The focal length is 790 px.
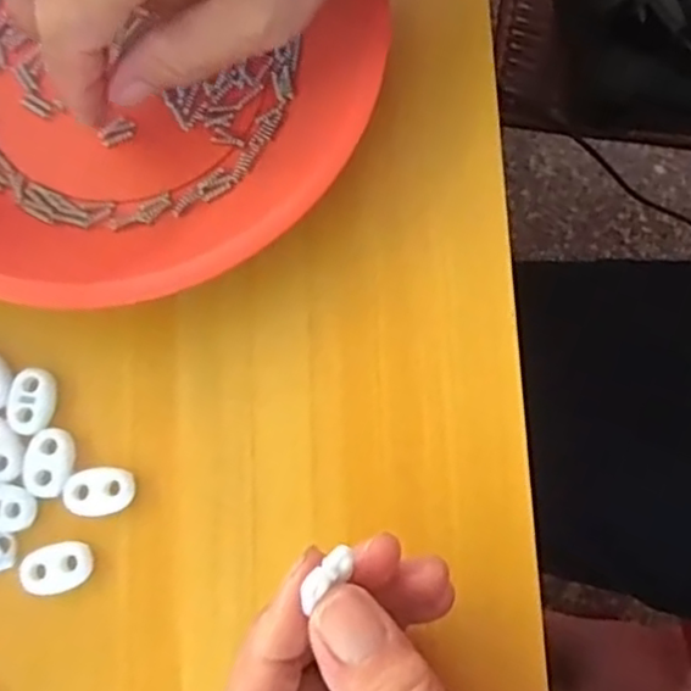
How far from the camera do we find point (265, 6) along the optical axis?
0.240 meters

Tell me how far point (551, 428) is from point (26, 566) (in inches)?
10.17

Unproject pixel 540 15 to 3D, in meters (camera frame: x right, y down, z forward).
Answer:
(0.131, -0.221, 0.517)

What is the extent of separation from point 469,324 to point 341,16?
0.124 meters

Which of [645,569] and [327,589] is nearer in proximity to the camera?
[327,589]

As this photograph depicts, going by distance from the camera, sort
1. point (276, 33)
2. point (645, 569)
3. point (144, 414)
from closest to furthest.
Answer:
1. point (276, 33)
2. point (144, 414)
3. point (645, 569)

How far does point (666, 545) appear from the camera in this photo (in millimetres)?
391

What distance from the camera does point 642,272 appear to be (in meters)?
0.405

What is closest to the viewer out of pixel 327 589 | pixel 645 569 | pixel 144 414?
pixel 327 589

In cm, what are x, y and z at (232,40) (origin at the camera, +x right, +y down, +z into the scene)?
(-3.5, -9.5, 24.9)

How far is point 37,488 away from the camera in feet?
0.890

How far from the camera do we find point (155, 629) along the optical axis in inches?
10.46

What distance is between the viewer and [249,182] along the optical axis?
0.289 meters

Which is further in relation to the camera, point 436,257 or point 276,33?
point 436,257

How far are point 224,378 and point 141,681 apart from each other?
0.101 metres

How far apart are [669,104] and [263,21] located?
0.342 meters

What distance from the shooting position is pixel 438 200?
285mm

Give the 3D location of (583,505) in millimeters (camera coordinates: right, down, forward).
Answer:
(124, 83, 404)

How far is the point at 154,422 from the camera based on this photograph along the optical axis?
0.902 feet

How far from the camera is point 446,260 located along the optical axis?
0.281 metres

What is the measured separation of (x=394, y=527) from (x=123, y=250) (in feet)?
0.443
